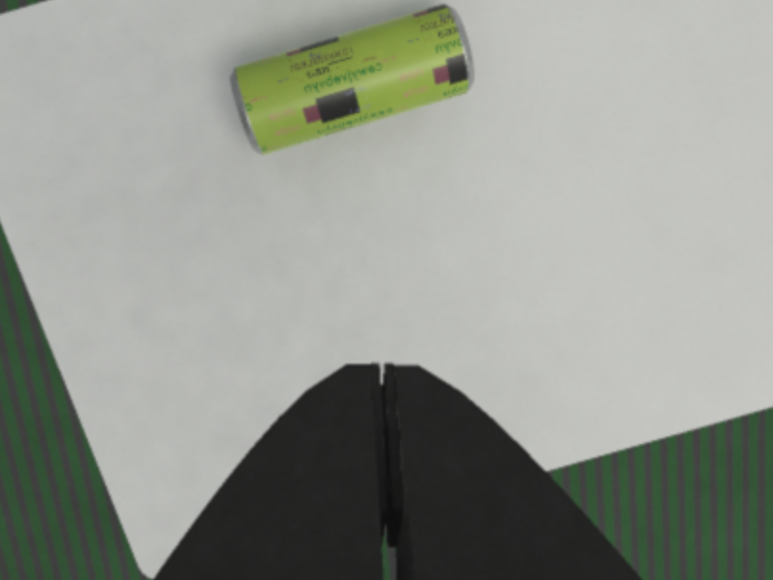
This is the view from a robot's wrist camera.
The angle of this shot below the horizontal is 73°.
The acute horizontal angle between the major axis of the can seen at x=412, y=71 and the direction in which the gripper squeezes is 18°.
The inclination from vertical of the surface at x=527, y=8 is 90°.
